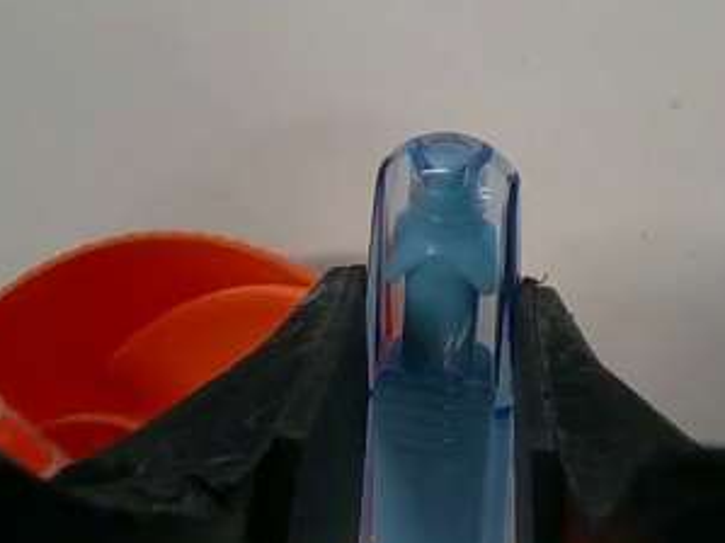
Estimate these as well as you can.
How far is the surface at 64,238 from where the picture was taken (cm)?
36.0
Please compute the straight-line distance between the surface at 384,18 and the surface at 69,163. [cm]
12.9
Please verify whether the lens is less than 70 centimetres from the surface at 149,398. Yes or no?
yes
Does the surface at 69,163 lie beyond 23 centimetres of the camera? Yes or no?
yes
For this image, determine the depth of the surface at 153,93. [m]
0.359
